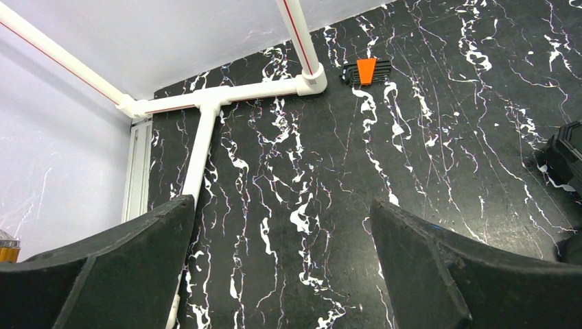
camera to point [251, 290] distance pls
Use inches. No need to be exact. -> 15 in
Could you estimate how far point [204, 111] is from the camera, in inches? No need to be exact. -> 20 in
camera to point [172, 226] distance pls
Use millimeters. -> 124 mm
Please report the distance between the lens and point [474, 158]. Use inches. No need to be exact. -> 15 in
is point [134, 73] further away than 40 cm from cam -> Yes
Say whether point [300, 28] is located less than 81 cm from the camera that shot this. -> Yes
